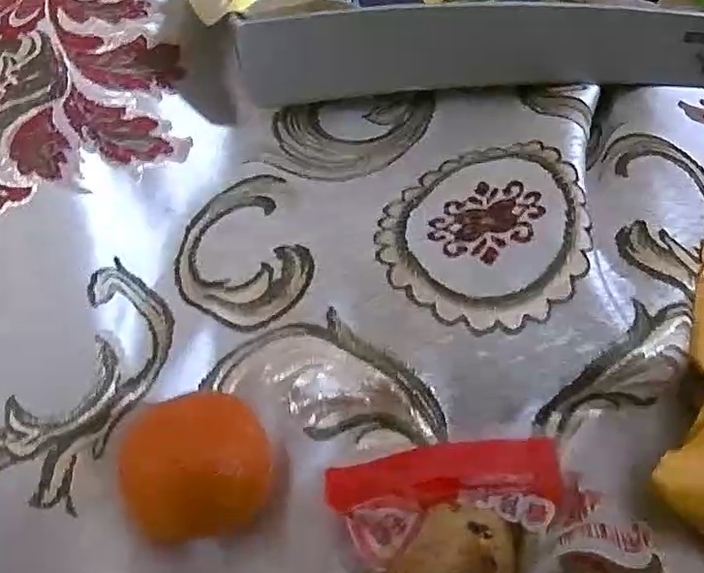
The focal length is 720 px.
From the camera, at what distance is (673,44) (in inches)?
9.23

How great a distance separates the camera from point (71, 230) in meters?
0.208

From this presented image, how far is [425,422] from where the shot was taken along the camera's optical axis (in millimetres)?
178

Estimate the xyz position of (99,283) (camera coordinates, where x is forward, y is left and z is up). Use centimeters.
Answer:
(20.0, 7.3, 0.4)

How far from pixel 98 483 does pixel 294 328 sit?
0.219 ft

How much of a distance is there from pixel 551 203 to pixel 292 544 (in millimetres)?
119

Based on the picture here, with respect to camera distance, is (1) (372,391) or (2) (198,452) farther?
(1) (372,391)

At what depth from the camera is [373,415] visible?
0.591ft

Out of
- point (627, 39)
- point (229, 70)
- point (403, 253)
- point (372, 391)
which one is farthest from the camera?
point (229, 70)

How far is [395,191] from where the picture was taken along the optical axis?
23.9 centimetres

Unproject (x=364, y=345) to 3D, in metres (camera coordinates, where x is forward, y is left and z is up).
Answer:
(0.189, -0.003, -0.016)

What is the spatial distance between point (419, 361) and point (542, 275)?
40 mm

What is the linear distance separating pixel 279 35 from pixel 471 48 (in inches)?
2.56

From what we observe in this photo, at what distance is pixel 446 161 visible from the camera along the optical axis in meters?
0.245

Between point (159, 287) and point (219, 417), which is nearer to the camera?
point (219, 417)

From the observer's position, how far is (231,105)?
0.882 ft

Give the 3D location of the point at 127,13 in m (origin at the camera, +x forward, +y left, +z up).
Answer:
(0.260, 0.089, 0.111)

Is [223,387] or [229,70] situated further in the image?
[229,70]

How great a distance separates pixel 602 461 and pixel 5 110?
22.4 cm

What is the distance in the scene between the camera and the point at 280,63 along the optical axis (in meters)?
0.244

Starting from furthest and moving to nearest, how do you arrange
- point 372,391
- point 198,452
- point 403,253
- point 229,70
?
point 229,70 → point 403,253 → point 372,391 → point 198,452

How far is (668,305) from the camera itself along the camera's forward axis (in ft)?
0.614

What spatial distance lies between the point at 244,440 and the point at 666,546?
108mm
